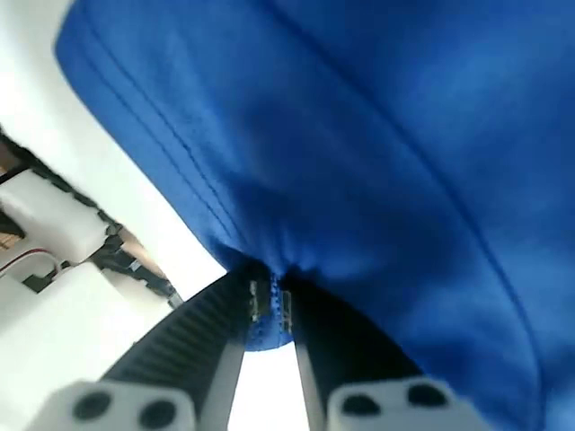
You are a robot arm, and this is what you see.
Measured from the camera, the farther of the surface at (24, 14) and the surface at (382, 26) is the surface at (24, 14).
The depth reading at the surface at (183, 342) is 9 cm.
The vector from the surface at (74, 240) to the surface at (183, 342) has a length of 10 cm.
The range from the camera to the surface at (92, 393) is 7 cm.
